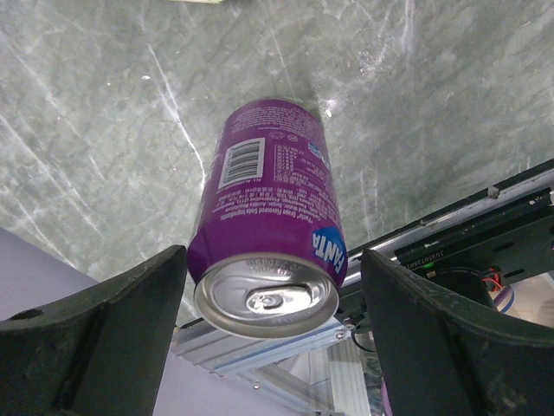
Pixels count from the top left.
sideways alignment to the can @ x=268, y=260 (mm; positive means right): -3
